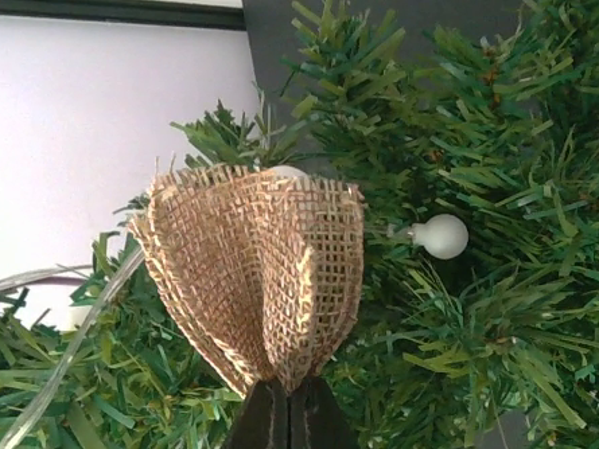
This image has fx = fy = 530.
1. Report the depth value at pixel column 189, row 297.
3.3 inches.
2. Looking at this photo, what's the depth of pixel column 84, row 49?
31.5 inches.
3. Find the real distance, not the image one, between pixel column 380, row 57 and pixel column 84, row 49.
30.5 inches.
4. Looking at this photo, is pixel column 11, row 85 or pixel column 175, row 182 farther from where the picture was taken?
Pixel column 11, row 85.
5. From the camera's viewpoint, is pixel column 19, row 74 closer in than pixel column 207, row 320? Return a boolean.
False
